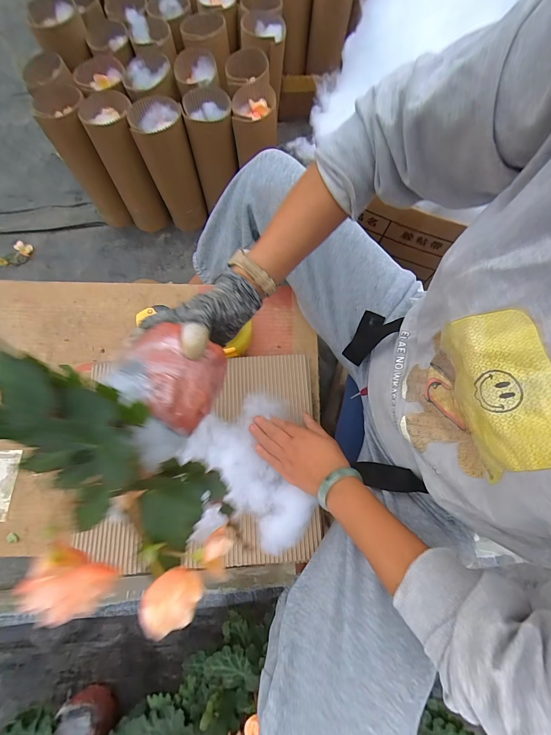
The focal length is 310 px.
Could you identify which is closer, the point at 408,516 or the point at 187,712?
the point at 408,516

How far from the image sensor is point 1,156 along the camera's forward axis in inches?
32.24

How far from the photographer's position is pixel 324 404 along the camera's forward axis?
0.738 m

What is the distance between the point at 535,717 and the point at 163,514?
0.869 feet

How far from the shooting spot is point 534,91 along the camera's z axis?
173 millimetres

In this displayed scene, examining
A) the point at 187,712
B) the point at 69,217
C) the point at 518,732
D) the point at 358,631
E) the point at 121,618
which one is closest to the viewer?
the point at 518,732

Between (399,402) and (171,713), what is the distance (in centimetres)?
60.3

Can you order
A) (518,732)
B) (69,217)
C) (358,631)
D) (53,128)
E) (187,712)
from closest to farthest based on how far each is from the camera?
(518,732) < (358,631) < (187,712) < (53,128) < (69,217)

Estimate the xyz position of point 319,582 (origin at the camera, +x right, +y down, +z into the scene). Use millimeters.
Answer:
(49, 240, 344)

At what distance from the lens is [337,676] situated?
260mm

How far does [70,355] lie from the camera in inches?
20.25

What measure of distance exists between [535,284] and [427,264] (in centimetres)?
54.6

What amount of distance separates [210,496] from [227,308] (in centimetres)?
17.5

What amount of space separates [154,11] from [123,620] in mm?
1211

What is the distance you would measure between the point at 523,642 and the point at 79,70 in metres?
0.968

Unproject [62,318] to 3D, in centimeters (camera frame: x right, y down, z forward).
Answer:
(-36.3, -8.3, 52.5)

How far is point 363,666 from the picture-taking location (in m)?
0.263

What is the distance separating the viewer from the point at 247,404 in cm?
45.3

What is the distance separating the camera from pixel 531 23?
17.5 centimetres

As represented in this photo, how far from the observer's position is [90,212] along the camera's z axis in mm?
822

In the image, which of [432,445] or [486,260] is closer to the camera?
[486,260]

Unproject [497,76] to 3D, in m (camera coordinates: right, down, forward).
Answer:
(0.135, -0.177, 0.188)

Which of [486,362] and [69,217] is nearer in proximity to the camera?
[486,362]
